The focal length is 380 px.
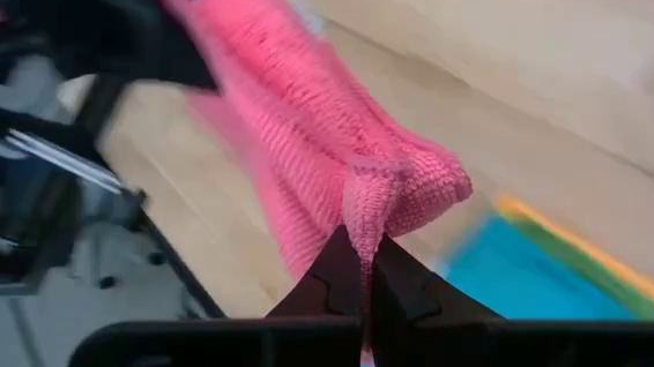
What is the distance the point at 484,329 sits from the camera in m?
0.04

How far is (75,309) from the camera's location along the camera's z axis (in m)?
1.88

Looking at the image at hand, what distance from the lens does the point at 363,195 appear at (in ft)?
0.33

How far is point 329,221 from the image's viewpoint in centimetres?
11.3

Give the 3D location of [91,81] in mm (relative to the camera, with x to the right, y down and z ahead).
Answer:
(-399, -173, 631)

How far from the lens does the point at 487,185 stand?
0.995 feet

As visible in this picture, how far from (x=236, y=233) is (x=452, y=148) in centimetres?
25.5

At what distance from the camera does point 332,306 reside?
0.206 feet

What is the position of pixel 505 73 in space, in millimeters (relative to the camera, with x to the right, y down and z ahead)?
(149, -92, 309)

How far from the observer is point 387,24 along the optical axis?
37.4 cm

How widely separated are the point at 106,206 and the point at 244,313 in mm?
310

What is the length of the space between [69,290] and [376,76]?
7.148ft

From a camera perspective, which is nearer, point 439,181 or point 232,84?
point 439,181

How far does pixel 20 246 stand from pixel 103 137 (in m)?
0.24

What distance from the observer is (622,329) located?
3.6 cm

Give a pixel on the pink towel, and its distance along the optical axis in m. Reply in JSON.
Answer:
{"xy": [361, 226], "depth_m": 0.096}

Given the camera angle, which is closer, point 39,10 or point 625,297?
point 39,10

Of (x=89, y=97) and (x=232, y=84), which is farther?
(x=89, y=97)
